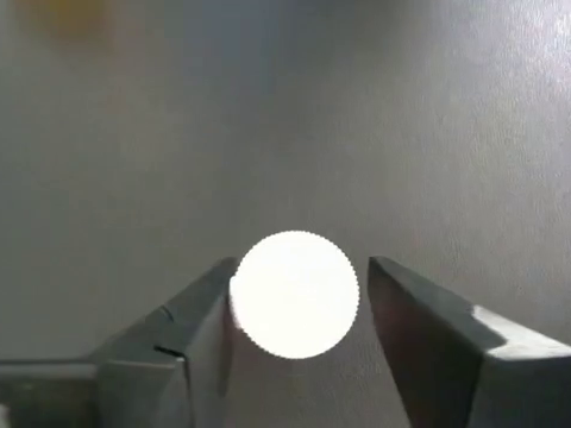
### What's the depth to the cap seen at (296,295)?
Approx. 84 mm.

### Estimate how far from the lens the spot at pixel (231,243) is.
Approx. 153 mm.

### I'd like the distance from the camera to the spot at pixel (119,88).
Approx. 178 mm.

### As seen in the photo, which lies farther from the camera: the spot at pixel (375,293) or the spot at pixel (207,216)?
The spot at pixel (207,216).

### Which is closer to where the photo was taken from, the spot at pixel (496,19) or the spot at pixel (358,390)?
The spot at pixel (358,390).

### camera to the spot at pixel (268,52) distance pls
Approx. 184 mm.

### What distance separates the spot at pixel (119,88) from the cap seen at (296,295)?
Approx. 146 mm.

